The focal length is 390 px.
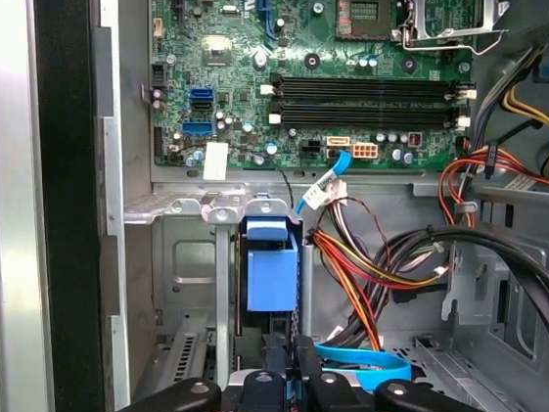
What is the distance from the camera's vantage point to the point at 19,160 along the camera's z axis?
30.0 centimetres

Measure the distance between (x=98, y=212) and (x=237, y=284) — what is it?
2.52 inches

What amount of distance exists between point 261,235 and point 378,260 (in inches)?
6.02

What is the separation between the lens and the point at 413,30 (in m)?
0.29

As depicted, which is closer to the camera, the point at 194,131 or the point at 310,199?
the point at 310,199

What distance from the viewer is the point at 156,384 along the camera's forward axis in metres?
0.24

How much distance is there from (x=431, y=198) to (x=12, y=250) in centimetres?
34.8

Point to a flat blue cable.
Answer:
[393, 370]

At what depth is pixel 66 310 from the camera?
142 millimetres

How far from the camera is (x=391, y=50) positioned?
0.980 ft

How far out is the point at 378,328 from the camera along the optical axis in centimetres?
34.0

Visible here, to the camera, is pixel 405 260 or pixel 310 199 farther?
pixel 405 260

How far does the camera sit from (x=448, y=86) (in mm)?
299

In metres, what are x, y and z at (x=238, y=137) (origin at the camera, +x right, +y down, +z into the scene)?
(-0.028, -0.052, 0.294)

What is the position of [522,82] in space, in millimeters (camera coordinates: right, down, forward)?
(202, -101, 321)

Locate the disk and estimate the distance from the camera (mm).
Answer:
[271,268], 164 mm

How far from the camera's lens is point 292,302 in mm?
166

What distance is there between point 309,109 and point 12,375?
0.33 meters

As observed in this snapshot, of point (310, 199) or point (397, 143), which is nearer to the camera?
point (310, 199)
